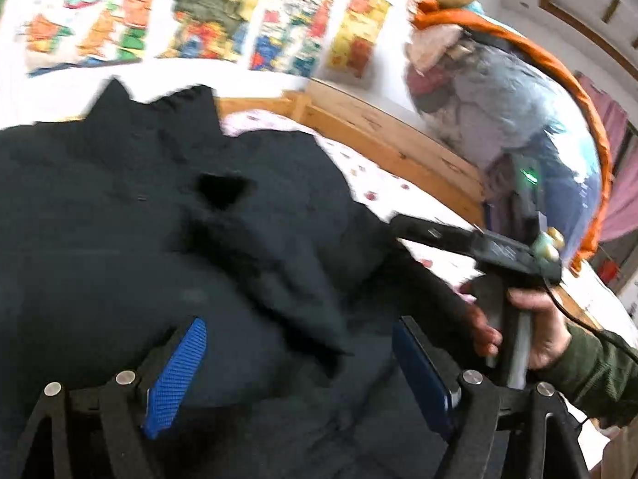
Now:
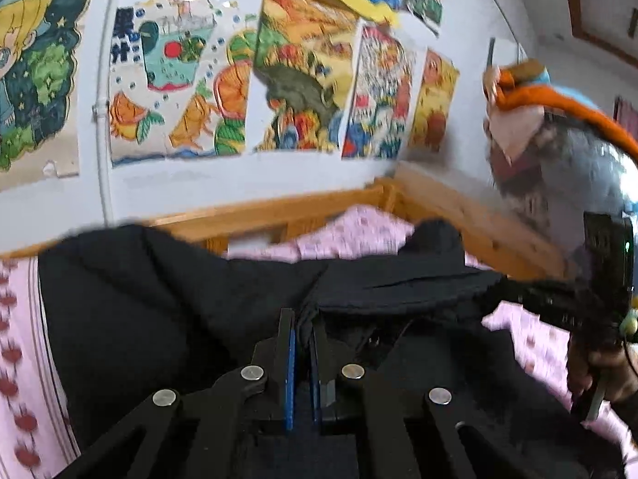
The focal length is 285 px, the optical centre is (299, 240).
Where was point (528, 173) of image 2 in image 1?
[445, 89]
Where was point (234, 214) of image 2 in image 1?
hidden
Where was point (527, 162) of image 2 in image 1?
[441, 76]
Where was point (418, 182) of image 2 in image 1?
[328, 96]
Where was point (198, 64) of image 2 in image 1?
out of view
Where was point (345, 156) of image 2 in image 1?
[252, 67]
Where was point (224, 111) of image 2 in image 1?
[129, 22]
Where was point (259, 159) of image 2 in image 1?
[159, 65]
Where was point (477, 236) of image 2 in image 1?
[384, 147]
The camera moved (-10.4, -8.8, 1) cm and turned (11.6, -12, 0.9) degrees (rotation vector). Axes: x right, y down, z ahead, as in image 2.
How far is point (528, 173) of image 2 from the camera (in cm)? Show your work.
Same point in image 1: (445, 89)
Lens distortion: too large to triangulate
Estimated depth ~ 46.0 cm
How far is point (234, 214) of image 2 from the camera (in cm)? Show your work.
Same point in image 1: hidden, so can't triangulate
Estimated depth ~ 51.1 cm
